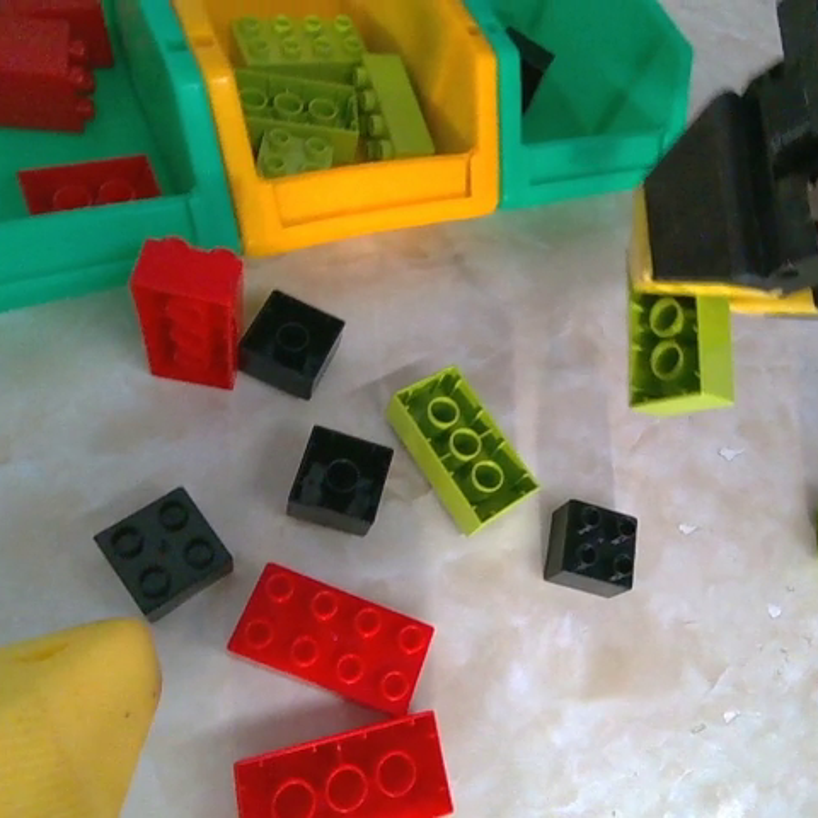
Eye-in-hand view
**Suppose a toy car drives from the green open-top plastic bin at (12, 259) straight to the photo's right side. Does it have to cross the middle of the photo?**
Yes

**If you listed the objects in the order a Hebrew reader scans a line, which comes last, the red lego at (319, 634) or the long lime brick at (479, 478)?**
The red lego

